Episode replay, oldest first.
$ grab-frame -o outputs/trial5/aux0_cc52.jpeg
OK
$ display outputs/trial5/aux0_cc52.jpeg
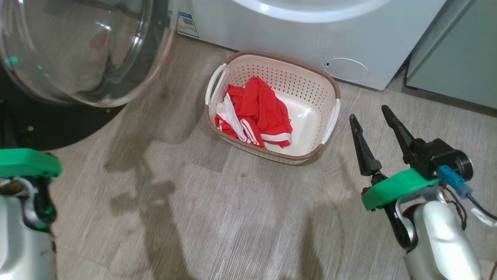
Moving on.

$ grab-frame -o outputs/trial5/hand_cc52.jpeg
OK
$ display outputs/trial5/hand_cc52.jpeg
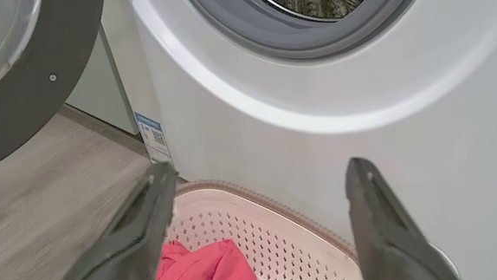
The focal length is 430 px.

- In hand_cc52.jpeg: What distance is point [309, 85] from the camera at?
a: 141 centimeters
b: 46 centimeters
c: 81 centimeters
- b
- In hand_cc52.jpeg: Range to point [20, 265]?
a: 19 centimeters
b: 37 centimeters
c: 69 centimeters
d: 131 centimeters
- c
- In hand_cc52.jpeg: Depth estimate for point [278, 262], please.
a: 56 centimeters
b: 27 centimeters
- a
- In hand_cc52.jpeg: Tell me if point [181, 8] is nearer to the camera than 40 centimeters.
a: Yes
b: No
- b
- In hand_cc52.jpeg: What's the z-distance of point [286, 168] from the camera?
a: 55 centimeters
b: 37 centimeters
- a
